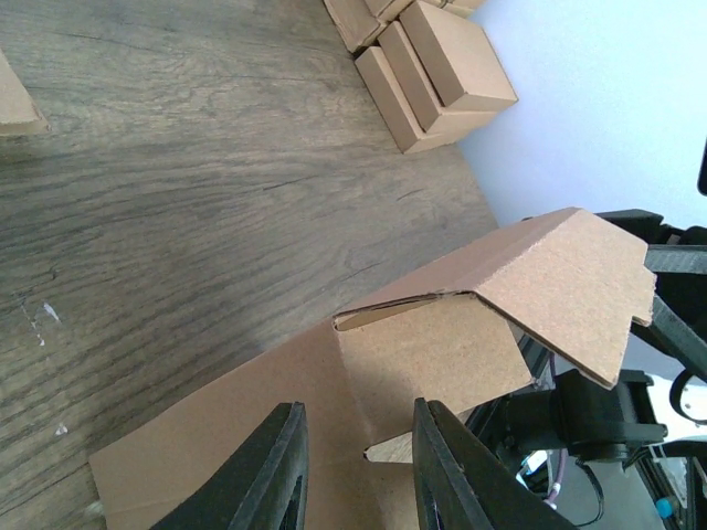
<question>Need to know how much deeper point (224, 186) is than point (447, 444).</question>
<answer>27.9cm</answer>
<question>From the camera, how far is point (53, 186)?</question>
<answer>26.0cm</answer>
<question>What depth does the camera see point (674, 130) at?</question>
<answer>58.6cm</answer>
<question>66cm: is point (326, 242) farther than that from the camera?</question>
<answer>no</answer>
<question>Say the depth of point (49, 446).</question>
<answer>21.6cm</answer>
